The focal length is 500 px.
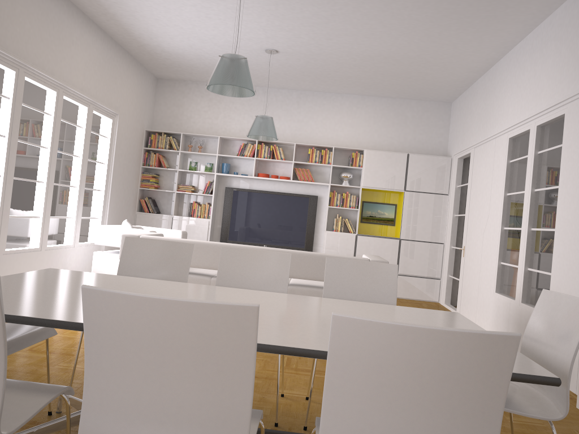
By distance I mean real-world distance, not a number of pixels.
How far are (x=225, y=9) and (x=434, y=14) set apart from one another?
7.69 feet

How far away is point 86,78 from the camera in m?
6.58

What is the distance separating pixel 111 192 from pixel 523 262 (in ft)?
19.0

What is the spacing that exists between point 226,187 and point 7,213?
4.19m

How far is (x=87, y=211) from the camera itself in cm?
710

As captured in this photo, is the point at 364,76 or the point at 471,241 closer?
the point at 471,241

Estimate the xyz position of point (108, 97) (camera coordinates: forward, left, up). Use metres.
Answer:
(7.30, 2.63, 1.59)

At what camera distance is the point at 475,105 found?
7456mm

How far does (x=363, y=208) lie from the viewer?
29.1 ft

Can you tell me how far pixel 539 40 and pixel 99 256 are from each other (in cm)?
573

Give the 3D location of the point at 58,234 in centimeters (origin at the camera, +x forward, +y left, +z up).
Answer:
(636, 293, -35)

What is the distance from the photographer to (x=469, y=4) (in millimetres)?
5076

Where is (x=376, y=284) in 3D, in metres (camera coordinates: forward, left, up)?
(3.26, -0.56, -0.51)

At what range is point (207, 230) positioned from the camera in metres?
8.73

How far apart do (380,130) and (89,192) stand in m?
5.00

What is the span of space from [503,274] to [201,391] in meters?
5.27

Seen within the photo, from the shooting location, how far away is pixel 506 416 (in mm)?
3302

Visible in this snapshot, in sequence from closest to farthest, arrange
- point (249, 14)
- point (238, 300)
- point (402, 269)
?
point (238, 300) < point (249, 14) < point (402, 269)

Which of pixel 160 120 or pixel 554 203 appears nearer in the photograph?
pixel 554 203

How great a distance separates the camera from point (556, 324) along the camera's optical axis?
89.6 inches

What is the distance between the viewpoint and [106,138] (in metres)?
7.45

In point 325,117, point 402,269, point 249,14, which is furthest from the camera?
point 325,117

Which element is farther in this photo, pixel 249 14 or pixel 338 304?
pixel 249 14
